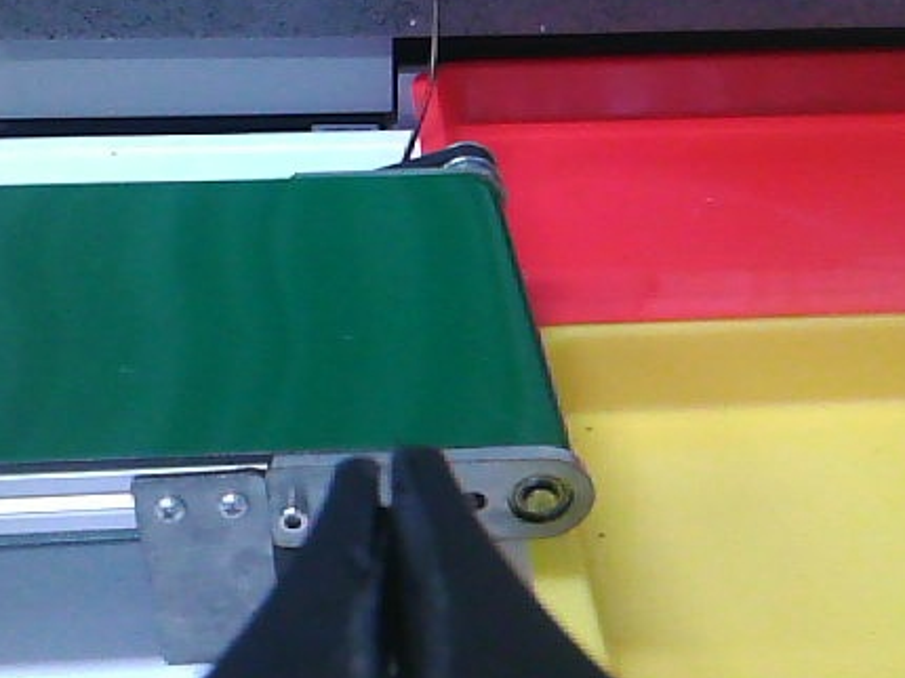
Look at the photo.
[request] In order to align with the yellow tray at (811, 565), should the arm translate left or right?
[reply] right
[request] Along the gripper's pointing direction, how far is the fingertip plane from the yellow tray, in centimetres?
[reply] 16.4
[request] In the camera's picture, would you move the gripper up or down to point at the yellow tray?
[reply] down
